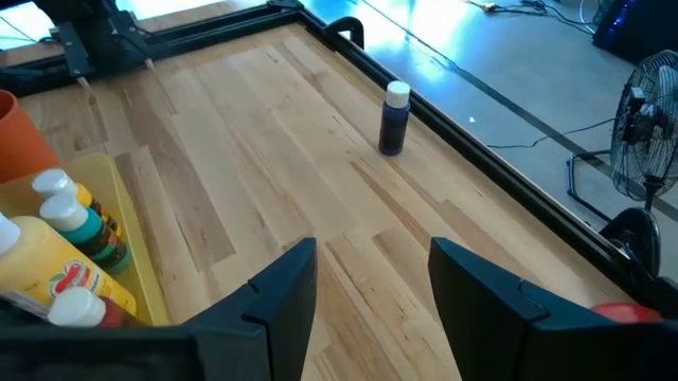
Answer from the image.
### What lateral and vertical jog brings the TCP onto the line toward the white cap at (78, 307)?
Go 7.7 inches to the left and 4.1 inches down.

### my fingertips and the dark bottle at (396, 105), less than 20 inches apart? (yes/no)
yes

### Checking: how far is the white cap at (78, 307) from my camera right now?
Looks like 9.2 inches.

